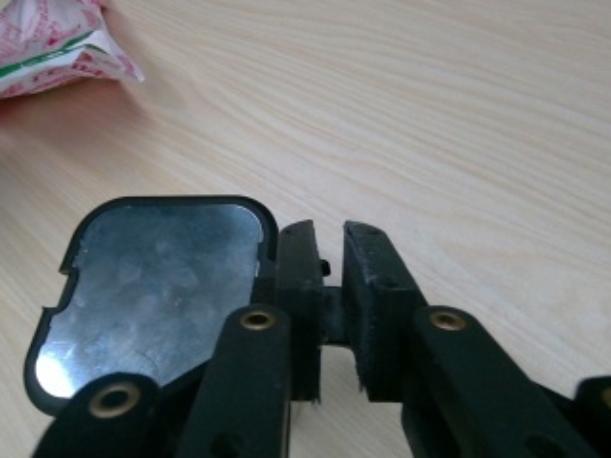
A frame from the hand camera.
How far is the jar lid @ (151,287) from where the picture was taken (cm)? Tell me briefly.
The depth is 12.8 cm.

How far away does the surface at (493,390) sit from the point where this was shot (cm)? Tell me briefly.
I'd say 5.6 cm.

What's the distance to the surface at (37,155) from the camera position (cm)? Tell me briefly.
Somewhere near 28.8 cm.

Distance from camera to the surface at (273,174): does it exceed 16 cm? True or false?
true

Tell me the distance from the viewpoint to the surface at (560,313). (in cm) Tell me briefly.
Its depth is about 19.8 cm.

